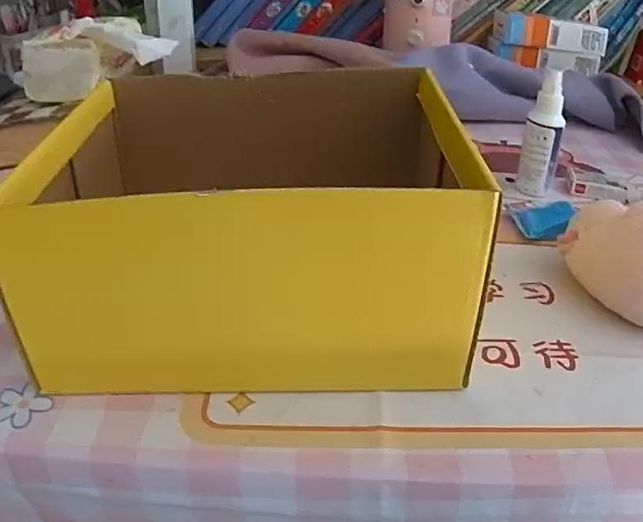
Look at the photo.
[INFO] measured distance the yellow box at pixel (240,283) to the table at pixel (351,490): 11.0cm
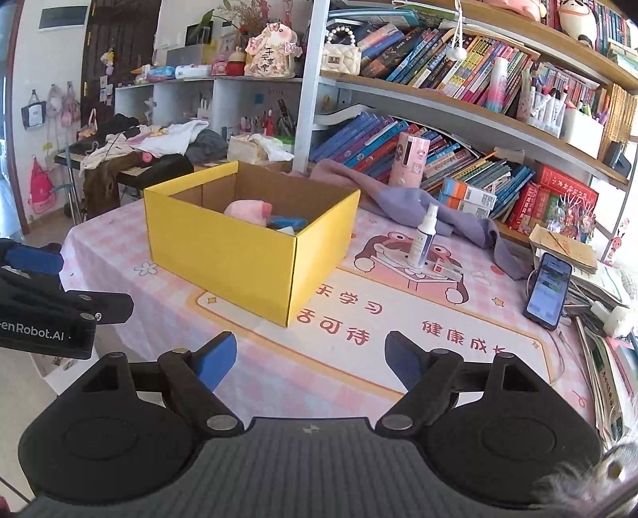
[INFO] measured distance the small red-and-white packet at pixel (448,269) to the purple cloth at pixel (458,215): 20.0cm
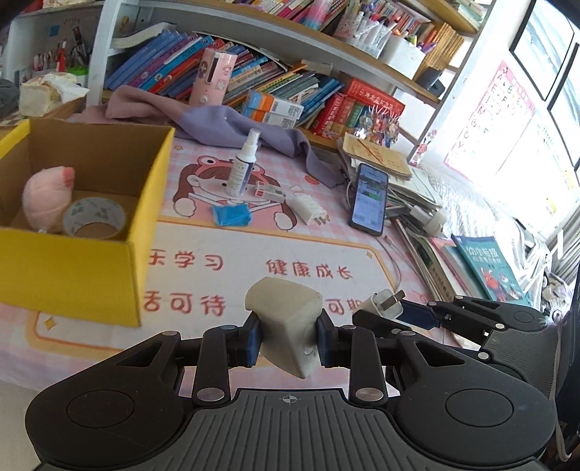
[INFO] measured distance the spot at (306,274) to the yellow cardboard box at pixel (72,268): 28.9cm
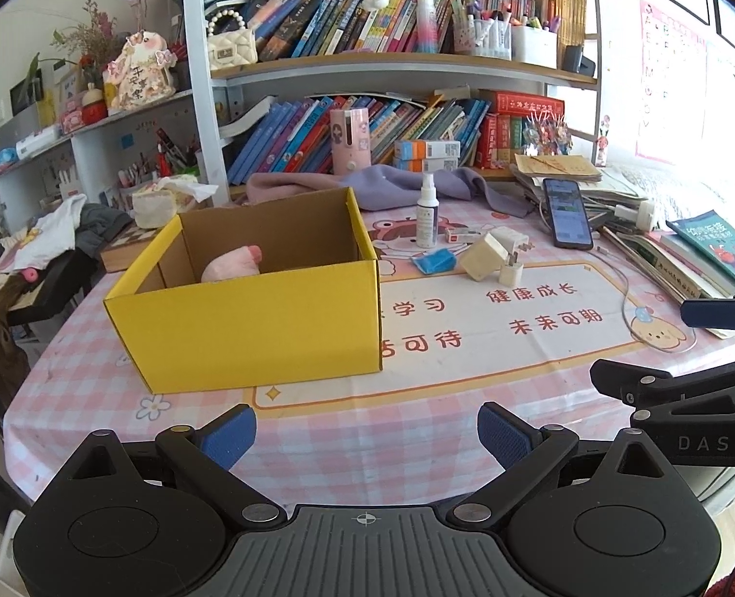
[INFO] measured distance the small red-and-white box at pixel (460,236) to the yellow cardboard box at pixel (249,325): 39.1cm
